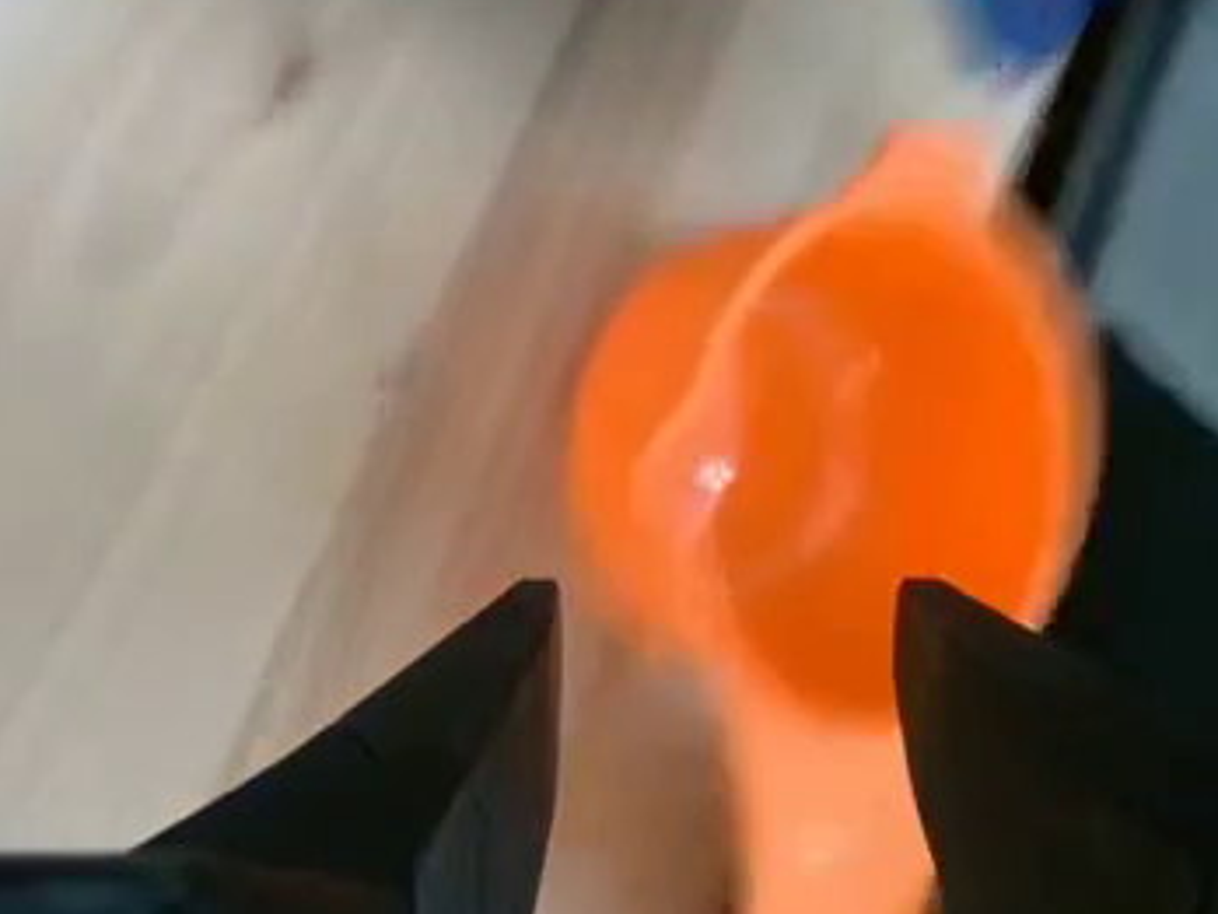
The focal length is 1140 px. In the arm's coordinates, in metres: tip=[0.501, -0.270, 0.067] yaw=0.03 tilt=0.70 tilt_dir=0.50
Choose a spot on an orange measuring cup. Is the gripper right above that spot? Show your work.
Orange measuring cup: pixel (838, 467)
Where the gripper would land: (448, 551)
Error right in the image ~ 0.063 m
Error up in the image ~ 0.008 m
Image right, in the arm's axes = (cos(yaw), sin(yaw)) = (cos(0.03), sin(0.03)) = (1.000, 0.030)
Image up, in the arm's axes = (-sin(yaw), cos(yaw)) = (-0.030, 1.000)
Move = error right * image right + error up * image up = 0.063 * (1.000, 0.030) + 0.008 * (-0.030, 1.000) = (0.063, 0.010) m
Target = tip + move = (0.501, -0.270) + (0.063, 0.010) = (0.564, -0.260) m
Distance to move = sqrt(0.063**2 + 0.010**2) = 0.064 m
Lined up (within 0.02 m)? 0.064 >= 0.02, so no
